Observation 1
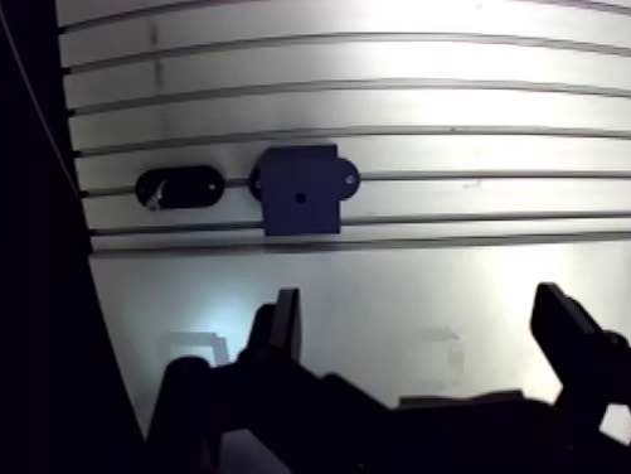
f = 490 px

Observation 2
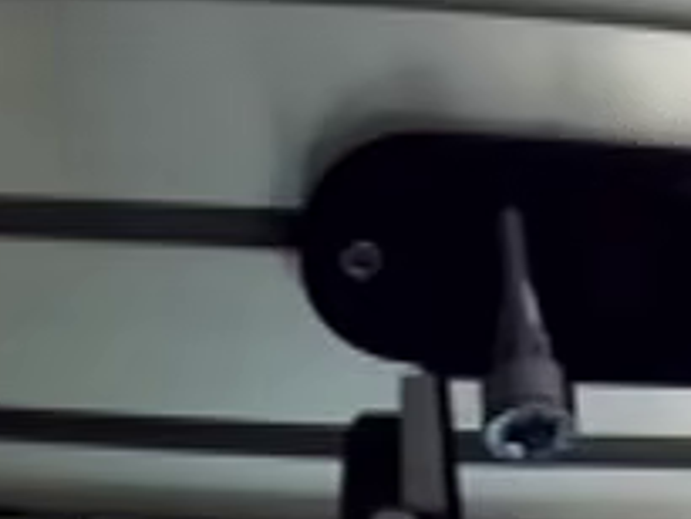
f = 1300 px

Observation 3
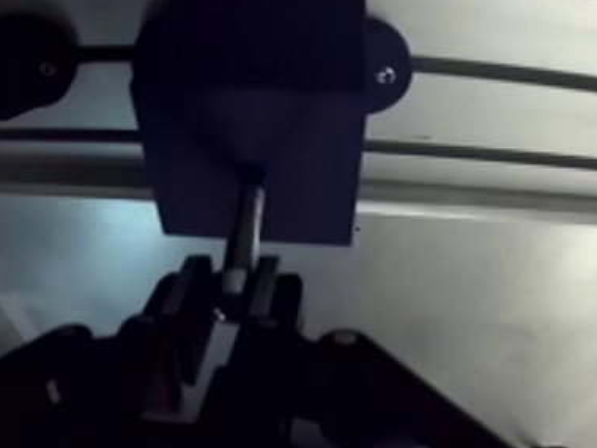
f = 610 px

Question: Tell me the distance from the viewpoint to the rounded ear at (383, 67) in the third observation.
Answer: From the look of it, the rounded ear at (383, 67) in the third observation is 238 millimeters from the camera.

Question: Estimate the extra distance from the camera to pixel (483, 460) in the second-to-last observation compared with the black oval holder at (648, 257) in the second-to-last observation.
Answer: The distance from the camera to pixel (483, 460) in the second-to-last observation exceeds that to the black oval holder at (648, 257) in the second-to-last observation by 41 millimeters.

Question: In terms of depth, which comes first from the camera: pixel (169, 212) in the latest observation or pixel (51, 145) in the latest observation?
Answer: Pixel (169, 212) in the latest observation and pixel (51, 145) in the latest observation differ in depth, and the closer of them is pixel (169, 212) in the latest observation.

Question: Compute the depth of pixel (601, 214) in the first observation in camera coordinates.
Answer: Pixel (601, 214) in the first observation is at a depth of 520 millimeters.

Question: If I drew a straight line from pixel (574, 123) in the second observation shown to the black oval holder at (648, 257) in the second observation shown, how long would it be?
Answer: In the real scene, pixel (574, 123) in the second observation shown and the black oval holder at (648, 257) in the second observation shown are separated by 29 millimeters, point to point.

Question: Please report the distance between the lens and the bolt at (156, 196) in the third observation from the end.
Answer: Along the camera's viewing axis, the bolt at (156, 196) in the third observation from the end is 497 millimeters out.

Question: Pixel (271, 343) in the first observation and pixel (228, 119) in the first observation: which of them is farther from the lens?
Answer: Checking pixel (271, 343) in the first observation against pixel (228, 119) in the first observation, the farther from the camera turns out to be pixel (228, 119) in the first observation.

